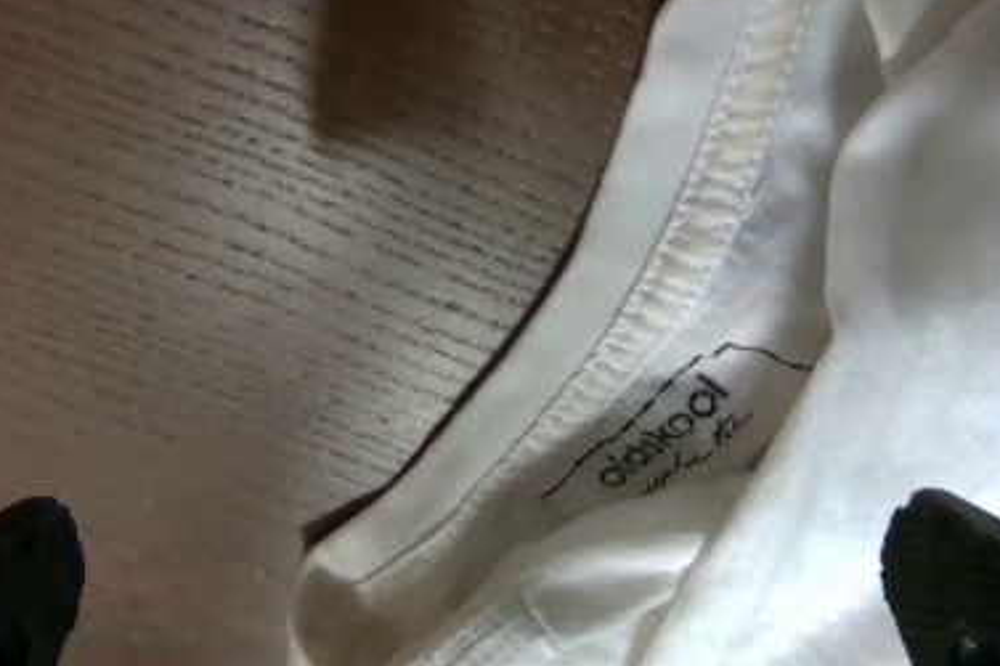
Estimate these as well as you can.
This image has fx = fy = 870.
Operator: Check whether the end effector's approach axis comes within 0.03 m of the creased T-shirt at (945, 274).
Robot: no
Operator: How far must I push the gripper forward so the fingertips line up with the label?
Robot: 0.052 m
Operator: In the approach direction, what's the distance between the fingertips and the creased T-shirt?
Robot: 0.027 m
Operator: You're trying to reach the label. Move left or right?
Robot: right
